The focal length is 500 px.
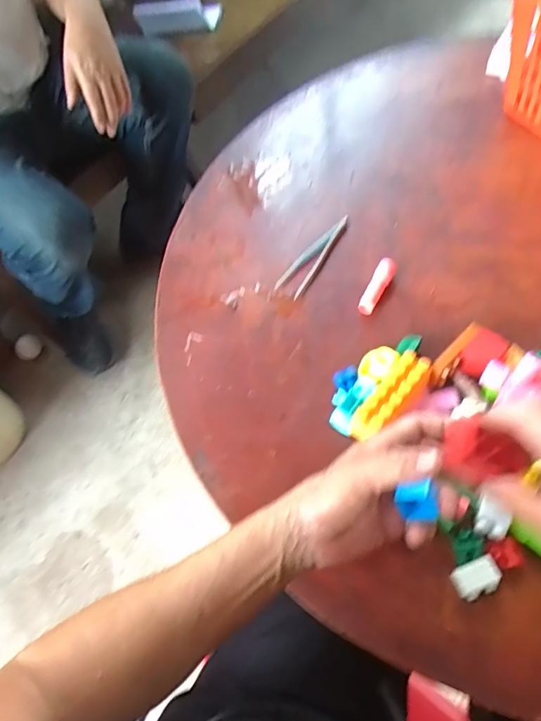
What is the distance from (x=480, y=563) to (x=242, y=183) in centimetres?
51.9

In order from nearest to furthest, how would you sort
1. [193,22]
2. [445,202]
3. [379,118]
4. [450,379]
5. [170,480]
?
[450,379]
[445,202]
[379,118]
[170,480]
[193,22]

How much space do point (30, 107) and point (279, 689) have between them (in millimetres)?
1082

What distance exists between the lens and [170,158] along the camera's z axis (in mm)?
1016

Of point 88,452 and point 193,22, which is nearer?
point 88,452

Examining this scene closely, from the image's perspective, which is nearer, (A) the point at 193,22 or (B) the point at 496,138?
(B) the point at 496,138

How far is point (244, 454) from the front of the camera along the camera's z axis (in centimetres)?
46.6

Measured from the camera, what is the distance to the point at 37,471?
3.699ft

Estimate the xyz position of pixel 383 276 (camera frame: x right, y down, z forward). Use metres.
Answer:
(0.119, -0.089, 0.525)

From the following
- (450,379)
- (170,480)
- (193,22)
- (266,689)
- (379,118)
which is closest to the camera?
(266,689)

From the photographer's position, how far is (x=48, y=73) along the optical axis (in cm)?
101.9

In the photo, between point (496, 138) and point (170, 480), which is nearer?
point (496, 138)

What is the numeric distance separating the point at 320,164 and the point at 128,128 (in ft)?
1.619

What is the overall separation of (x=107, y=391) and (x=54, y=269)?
1.365 ft

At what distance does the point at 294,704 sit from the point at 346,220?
48.6cm

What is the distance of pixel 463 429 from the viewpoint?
0.323 metres

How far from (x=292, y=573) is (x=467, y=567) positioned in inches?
5.90

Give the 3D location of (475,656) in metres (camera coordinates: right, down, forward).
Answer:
(0.152, 0.220, 0.369)

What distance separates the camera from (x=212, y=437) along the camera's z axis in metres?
0.477

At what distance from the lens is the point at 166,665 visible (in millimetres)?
318

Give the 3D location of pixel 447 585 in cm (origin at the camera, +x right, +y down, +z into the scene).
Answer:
(13.8, 17.6, 38.9)

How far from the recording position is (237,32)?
4.737ft

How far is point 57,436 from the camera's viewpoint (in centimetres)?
116.8
